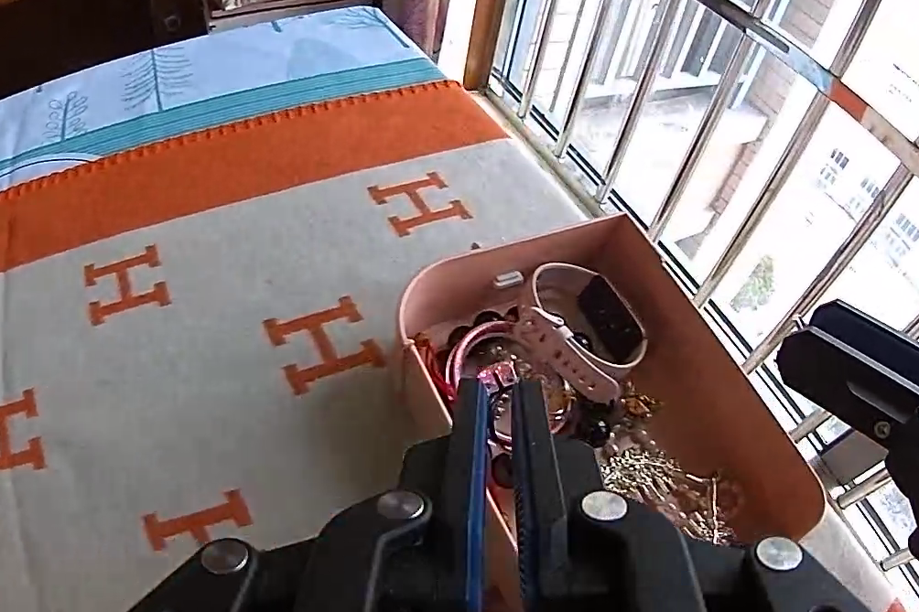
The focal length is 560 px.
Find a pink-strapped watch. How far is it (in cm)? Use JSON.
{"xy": [554, 321], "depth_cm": 23.9}
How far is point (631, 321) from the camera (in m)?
0.263
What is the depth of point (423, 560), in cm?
7.0
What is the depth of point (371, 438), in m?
0.229
